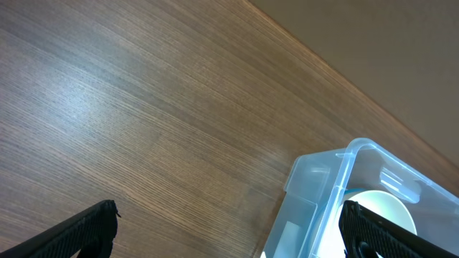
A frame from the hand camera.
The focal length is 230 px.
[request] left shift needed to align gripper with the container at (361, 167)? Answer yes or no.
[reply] no
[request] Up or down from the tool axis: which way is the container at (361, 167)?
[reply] It's down in the gripper's frame.
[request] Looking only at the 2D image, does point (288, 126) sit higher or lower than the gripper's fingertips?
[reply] Point (288, 126) is higher in the 2D image.
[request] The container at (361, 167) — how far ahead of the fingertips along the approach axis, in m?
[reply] It's 0.228 m.
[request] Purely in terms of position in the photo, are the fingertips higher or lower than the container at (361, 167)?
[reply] The fingertips are lower in the photo.
